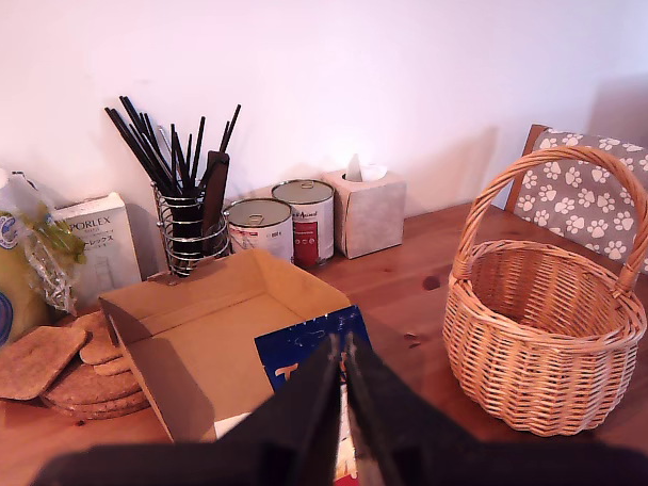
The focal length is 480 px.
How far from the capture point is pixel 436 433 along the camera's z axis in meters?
0.081

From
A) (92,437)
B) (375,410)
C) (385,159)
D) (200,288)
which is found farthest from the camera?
(385,159)

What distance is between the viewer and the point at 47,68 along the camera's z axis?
1.923 ft

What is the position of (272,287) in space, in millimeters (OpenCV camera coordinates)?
(-74, 64, 691)

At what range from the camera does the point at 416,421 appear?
8.5 cm

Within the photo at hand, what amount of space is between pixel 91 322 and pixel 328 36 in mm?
520

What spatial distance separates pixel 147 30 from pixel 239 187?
0.823 ft

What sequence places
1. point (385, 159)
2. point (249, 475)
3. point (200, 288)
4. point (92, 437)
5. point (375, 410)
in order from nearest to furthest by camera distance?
point (249, 475) < point (375, 410) < point (92, 437) < point (200, 288) < point (385, 159)

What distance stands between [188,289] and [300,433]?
588 mm

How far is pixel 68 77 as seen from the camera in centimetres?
59.9

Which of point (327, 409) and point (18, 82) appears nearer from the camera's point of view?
point (327, 409)

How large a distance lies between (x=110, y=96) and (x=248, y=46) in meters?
0.199

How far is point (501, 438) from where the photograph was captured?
47.4 cm

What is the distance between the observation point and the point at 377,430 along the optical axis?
85 millimetres

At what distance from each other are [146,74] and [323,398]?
0.640 meters

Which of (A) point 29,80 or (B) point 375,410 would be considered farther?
(A) point 29,80

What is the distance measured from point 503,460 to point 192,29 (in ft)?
2.262

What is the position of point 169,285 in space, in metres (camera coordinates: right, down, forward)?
(-0.200, 0.055, 0.627)

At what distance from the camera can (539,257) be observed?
0.572 meters

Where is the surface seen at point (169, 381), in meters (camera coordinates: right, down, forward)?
(-0.175, 0.157, 0.551)

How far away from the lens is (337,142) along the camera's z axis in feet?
2.679

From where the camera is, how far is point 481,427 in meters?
0.486

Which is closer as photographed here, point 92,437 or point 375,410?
point 375,410
